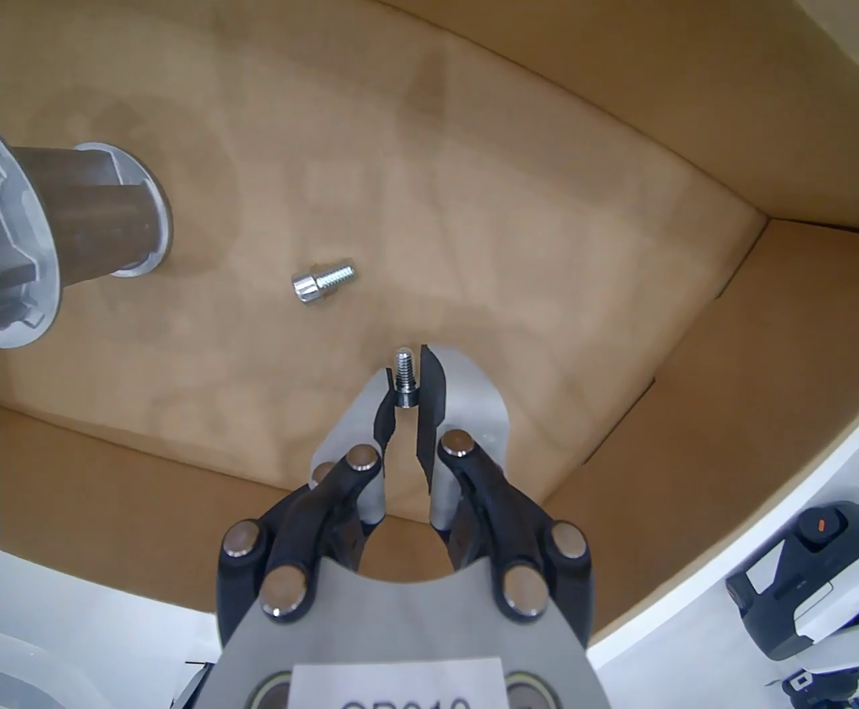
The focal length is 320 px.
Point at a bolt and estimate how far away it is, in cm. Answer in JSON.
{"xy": [406, 377], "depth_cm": 12.2}
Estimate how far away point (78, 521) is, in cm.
12.9
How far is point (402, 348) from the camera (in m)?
0.129
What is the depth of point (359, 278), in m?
0.128
